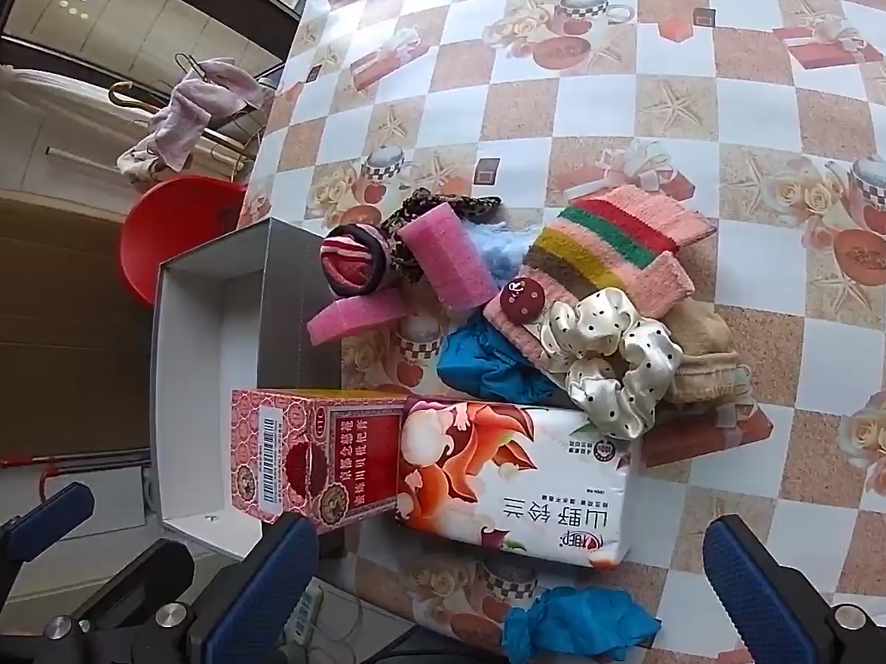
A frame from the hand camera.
For a two-finger grasp, how wide is the tissue pack seen at 530,481?
Answer: ~9.2 cm
please estimate depth for the blue cloth seen at 568,620
Answer: ~27.2 cm
Tell me: the tissue pack seen at 530,481 or the red carton seen at 316,454, which is nearer the camera?
Answer: the red carton
